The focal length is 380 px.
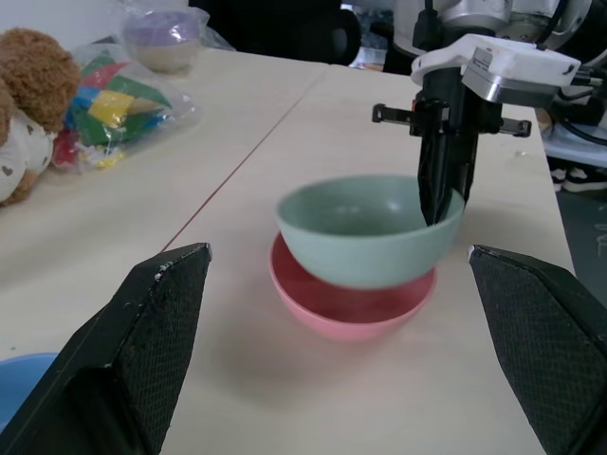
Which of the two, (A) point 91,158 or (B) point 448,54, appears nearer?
(B) point 448,54

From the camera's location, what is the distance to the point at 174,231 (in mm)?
361

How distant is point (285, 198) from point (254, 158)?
210mm

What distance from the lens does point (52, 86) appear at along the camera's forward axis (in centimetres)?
33.9

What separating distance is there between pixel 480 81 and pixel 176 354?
197 millimetres

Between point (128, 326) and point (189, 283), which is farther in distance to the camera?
point (189, 283)

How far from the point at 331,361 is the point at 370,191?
131 millimetres

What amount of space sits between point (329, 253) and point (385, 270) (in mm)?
34

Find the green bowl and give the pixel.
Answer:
[365, 228]

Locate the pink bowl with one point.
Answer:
(346, 307)

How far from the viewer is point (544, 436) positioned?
0.228 ft

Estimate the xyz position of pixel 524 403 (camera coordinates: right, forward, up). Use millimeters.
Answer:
(45, 76, -36)

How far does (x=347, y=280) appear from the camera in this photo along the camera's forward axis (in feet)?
0.75

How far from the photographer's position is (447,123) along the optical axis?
0.24 meters

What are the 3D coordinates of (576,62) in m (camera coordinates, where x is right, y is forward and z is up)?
(0.131, 0.177, 0.081)

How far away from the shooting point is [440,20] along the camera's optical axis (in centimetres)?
25.8

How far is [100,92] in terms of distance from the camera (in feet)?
1.45

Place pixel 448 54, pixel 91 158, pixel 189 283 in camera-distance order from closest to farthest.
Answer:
pixel 189 283 → pixel 448 54 → pixel 91 158

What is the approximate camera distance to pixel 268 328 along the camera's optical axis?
265 millimetres
